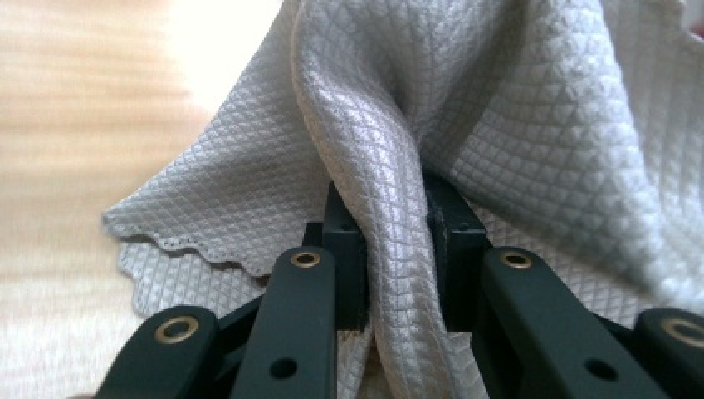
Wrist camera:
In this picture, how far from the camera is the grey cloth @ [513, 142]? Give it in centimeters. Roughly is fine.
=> 8 centimeters
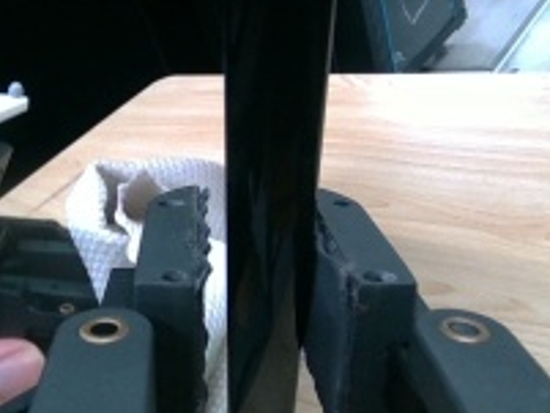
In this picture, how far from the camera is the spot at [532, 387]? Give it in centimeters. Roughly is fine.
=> 7 centimeters
